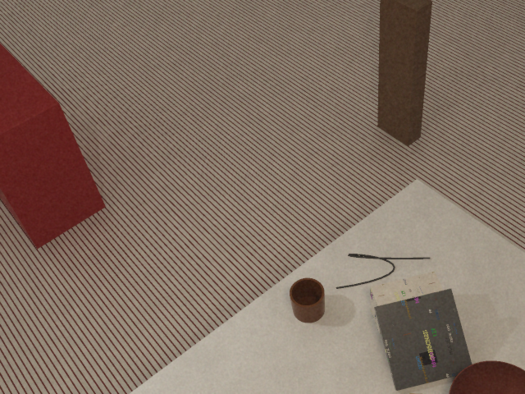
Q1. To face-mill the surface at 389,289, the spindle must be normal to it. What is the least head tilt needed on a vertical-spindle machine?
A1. 0 degrees

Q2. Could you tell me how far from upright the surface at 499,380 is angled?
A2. 35 degrees

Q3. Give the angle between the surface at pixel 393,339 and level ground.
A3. 35 degrees

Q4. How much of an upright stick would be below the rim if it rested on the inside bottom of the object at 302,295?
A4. 0.050 m

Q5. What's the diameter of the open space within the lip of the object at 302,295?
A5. 0.052 m

